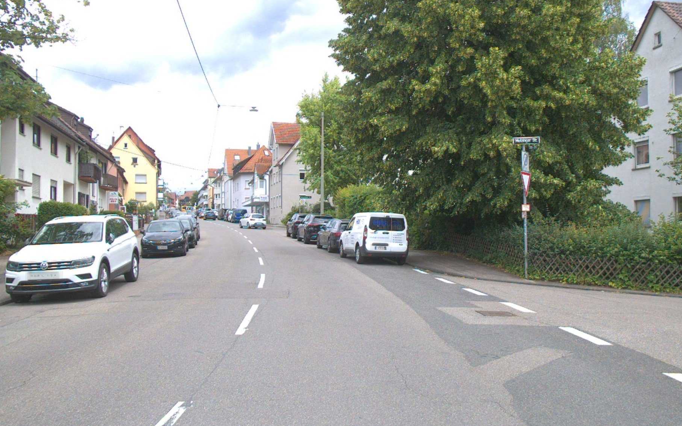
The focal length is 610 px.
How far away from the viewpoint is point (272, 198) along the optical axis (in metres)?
79.9

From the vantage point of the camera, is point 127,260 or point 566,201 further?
point 566,201

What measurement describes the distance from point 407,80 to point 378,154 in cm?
280

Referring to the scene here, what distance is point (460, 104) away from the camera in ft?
71.1

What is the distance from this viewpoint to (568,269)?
1762 cm

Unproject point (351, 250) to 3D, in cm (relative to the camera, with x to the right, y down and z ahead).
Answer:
(39, 136, 2319)

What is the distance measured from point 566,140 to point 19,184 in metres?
23.2

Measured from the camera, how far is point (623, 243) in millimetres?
17497

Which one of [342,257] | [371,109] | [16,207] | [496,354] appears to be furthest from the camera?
[16,207]

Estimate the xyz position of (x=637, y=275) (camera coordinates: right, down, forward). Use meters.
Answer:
(8.50, 1.71, 17.34)

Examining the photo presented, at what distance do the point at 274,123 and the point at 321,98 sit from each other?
21467mm

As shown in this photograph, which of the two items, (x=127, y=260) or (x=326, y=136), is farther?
(x=326, y=136)

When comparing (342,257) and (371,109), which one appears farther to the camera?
(342,257)

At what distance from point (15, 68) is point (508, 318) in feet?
39.3

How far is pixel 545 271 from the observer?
1836 centimetres

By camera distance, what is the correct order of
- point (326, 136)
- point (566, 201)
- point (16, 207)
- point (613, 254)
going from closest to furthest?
point (613, 254) → point (566, 201) → point (16, 207) → point (326, 136)

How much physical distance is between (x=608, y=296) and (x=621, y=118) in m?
8.51

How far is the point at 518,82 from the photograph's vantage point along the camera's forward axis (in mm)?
18831

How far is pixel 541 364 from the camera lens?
662 cm

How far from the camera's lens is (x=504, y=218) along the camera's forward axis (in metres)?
25.1

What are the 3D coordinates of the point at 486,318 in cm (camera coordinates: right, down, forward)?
(237, 164, 990)

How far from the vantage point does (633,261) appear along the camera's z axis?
1736 centimetres

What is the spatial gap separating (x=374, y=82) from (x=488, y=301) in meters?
13.0
